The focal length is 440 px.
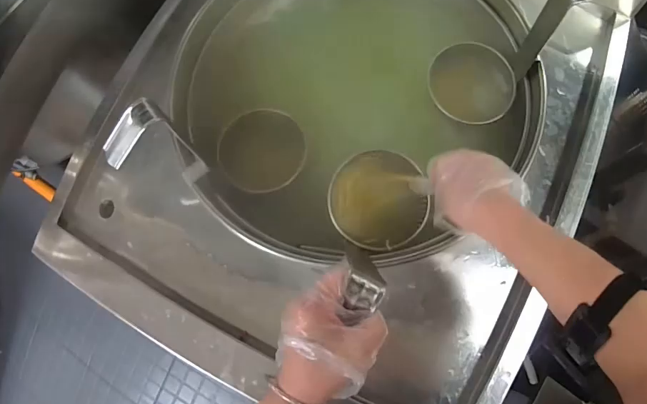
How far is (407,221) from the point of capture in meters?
0.580

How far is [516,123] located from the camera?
561mm

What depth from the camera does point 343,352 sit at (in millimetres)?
304

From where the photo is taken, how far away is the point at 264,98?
2.138 feet

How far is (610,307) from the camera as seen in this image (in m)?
0.262

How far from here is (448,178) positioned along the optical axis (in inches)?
16.25

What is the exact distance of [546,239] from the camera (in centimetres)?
32.3

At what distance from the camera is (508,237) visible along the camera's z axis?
1.146 ft

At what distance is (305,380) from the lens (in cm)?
30.5
